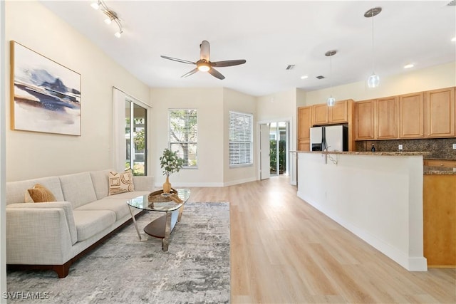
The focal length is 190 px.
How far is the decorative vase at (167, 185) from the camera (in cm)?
274.2
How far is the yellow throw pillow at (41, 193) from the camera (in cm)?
193.1
